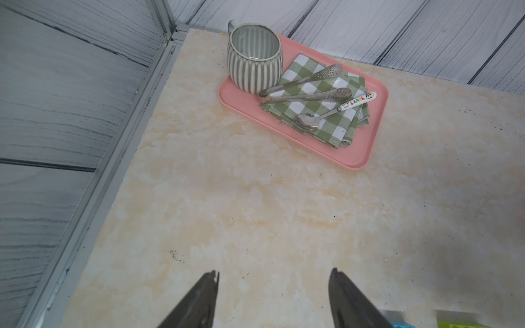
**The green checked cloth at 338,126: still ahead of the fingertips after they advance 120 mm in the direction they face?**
yes

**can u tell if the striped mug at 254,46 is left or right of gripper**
left

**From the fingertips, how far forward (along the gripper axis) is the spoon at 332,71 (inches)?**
13.8 in

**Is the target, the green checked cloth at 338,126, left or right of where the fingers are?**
right

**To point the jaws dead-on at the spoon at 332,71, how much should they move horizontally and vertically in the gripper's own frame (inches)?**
right by 5.1 in / up by 3.6 in

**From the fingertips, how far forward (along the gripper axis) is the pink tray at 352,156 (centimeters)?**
24.9 cm

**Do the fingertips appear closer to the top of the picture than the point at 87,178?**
no

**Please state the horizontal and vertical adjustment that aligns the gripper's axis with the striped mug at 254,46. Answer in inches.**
left by 1.0 in / up by 5.1 in

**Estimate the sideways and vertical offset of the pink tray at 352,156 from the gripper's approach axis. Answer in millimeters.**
right by 155 mm / down by 39 mm

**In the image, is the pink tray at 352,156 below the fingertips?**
no

